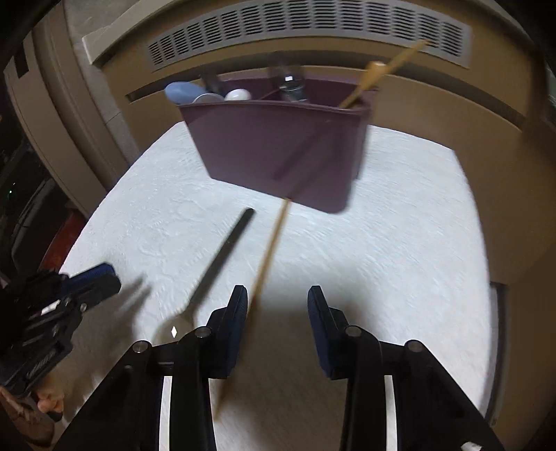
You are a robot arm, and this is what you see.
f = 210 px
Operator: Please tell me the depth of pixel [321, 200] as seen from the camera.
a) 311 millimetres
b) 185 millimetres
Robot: b
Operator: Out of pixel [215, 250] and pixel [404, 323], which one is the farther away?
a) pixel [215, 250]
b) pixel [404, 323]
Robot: a
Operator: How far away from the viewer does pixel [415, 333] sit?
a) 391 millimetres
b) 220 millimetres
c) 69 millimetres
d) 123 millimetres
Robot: d
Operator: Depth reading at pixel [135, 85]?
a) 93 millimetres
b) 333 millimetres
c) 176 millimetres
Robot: b
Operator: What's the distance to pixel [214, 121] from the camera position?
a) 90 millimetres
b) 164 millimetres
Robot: b
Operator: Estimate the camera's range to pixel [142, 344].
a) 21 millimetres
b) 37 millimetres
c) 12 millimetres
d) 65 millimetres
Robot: d
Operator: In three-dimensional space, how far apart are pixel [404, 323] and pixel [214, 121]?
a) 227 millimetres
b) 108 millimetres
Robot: a
